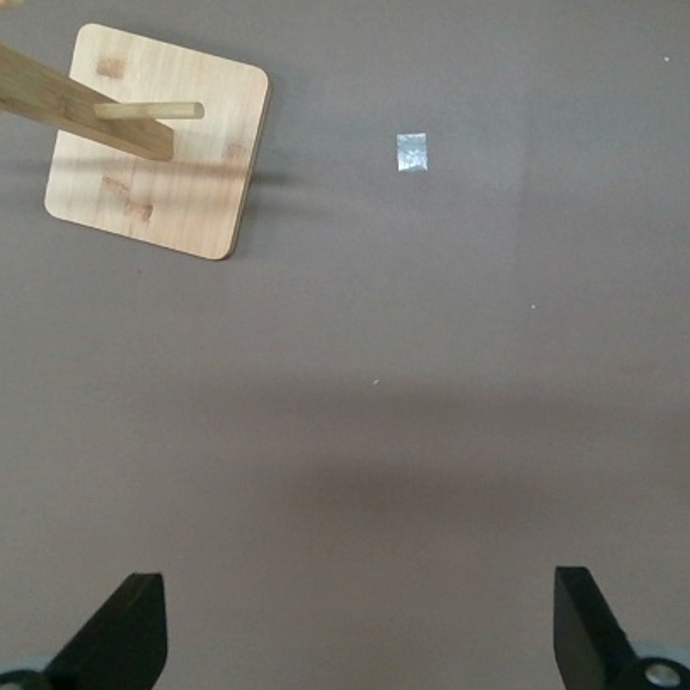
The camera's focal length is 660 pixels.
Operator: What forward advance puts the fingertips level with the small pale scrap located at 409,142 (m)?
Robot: About 0.395 meters.
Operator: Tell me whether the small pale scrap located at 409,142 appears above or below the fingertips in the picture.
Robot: Above.
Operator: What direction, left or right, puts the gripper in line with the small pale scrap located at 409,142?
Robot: Right.
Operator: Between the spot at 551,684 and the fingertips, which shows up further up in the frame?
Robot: The fingertips.
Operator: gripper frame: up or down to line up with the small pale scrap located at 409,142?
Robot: Up.
